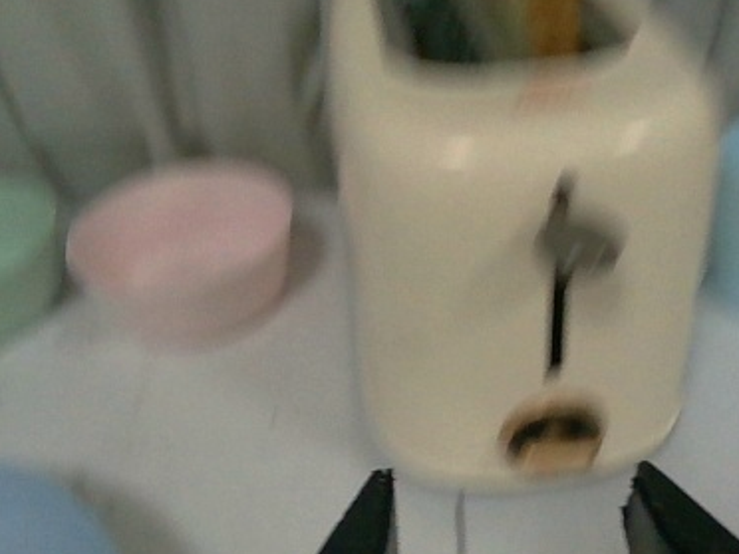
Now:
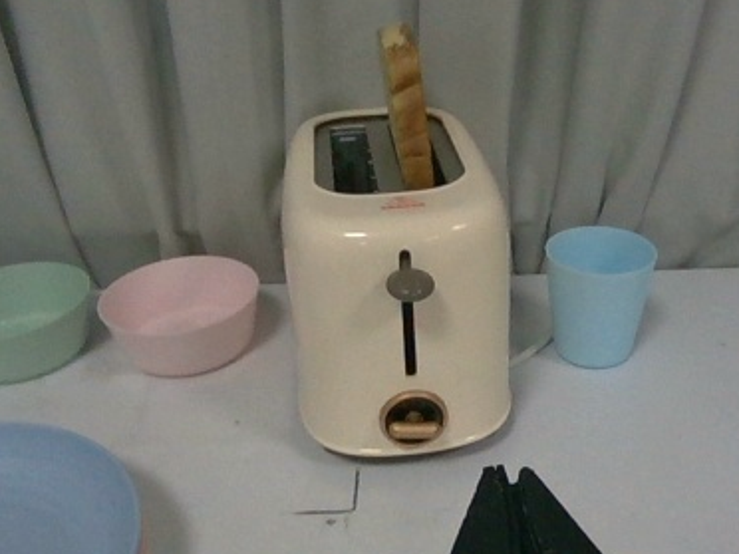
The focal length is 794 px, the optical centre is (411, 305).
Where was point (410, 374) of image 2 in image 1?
[553, 368]
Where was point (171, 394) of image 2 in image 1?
[178, 372]
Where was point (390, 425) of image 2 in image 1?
[519, 445]
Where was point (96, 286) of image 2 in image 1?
[65, 210]
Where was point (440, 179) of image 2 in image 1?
[585, 42]
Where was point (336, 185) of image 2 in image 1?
[418, 64]
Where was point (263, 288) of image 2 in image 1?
[298, 211]
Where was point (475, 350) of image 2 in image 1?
[654, 327]
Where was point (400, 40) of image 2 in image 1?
out of view
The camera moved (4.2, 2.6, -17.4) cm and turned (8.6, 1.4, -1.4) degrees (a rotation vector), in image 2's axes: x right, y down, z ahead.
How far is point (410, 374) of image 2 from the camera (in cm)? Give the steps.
In image 1: (553, 368)
Lens distortion: small
With the camera's turn undone = (553, 368) rotated by (-8.6, -1.4, 1.4) degrees = (533, 493)
Disparity in x = 533 − 410 = 123 px
Pixels from centre = 533 − 411 = 122 px
Depth = (focal length × move right − pixels from centre × move ahead) / disparity = (794 × 4.2 − 122 × (-17.4)) / 123 = (3334.8 − (-2122.8)) / 123 = 5457.6 / 123 = 44.4 cm
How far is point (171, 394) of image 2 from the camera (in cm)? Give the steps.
In image 1: (178, 372)
Lens distortion: small
With the camera's turn undone = (178, 372) rotated by (-8.6, -1.4, 1.4) degrees = (148, 489)
Disparity in y = 489 − 394 = 95 px
Pixels from centre = 489 − 305 = 184 px
Depth = (focal length × move down − pixels from centre × move ahead) / disparity = (794 × 2.6 − 184 × (-17.4)) / 95 = (2064.4 − (-3201.6)) / 95 = 5266 / 95 = 55.4 cm
